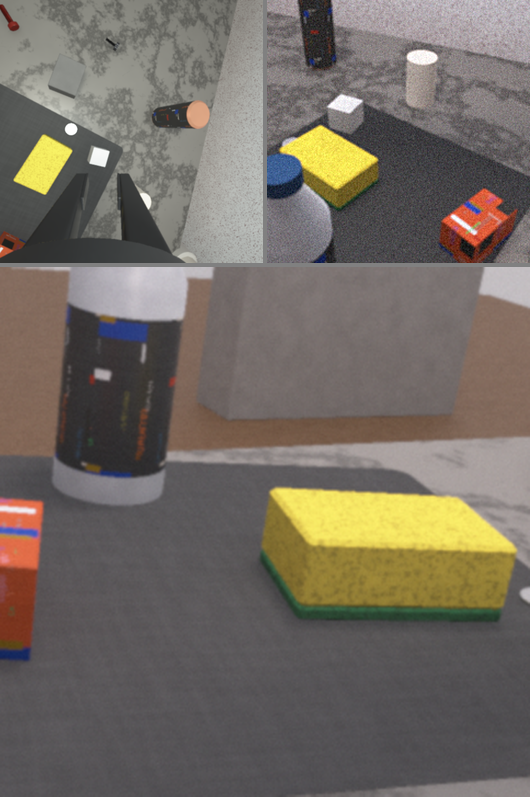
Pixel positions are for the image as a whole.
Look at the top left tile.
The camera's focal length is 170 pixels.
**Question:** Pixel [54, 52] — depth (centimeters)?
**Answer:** 34.2 cm.

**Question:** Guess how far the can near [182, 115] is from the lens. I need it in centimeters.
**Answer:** 33.0 cm.

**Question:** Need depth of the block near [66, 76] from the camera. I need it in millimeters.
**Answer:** 314 mm.

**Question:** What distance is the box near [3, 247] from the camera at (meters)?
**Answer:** 0.285 m.

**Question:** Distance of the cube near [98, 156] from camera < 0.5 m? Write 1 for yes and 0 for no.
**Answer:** 1

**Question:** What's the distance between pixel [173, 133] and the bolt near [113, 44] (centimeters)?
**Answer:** 27.1 cm.

